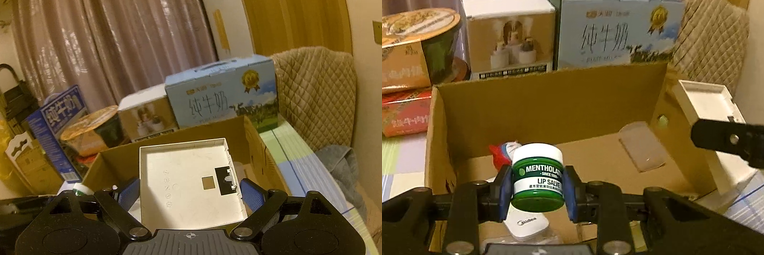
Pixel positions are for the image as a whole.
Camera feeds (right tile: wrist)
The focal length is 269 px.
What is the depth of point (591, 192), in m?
0.11
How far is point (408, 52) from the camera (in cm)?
30.3
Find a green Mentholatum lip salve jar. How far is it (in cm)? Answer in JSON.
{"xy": [538, 178], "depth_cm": 13.2}
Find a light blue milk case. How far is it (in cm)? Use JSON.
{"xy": [617, 29], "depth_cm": 42.2}
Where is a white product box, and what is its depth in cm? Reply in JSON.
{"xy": [509, 33], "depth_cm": 37.3}
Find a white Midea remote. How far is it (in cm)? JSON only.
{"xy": [528, 226], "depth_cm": 25.3}
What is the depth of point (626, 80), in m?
0.36
